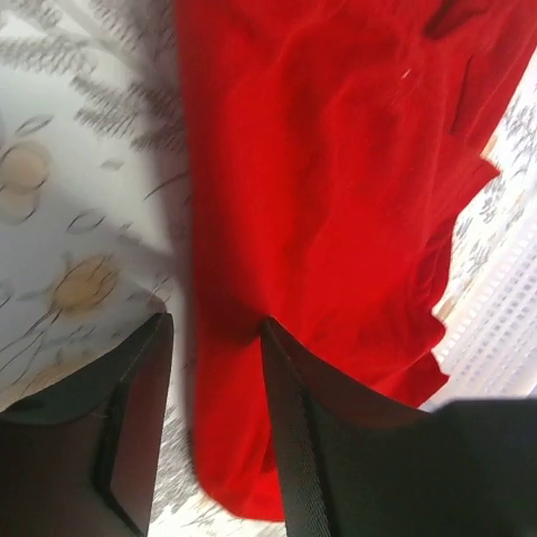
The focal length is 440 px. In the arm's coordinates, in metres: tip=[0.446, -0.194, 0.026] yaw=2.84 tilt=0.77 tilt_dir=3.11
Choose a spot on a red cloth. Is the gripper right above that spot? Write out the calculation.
Red cloth: at (342, 116)
Going straight down, the gripper lands at: (197, 313)
Error right in the image: about 0.066 m
Error up in the image: about 0.054 m
Image right, in the arm's axes = (cos(yaw), sin(yaw)) = (cos(2.84), sin(2.84)) = (-0.955, 0.297)
Image up, in the arm's axes = (-sin(yaw), cos(yaw)) = (-0.297, -0.955)
Move = error right * image right + error up * image up = 0.066 * (-0.955, 0.297) + 0.054 * (-0.297, -0.955) = (-0.079, -0.032) m
Target = tip + move = (0.446, -0.194) + (-0.079, -0.032) = (0.367, -0.226) m
Length of the move = sqrt((-0.079)^2 + (-0.032)^2) = 0.085 m
Lined up (within 0.02 m)? 0.085 >= 0.02, so no
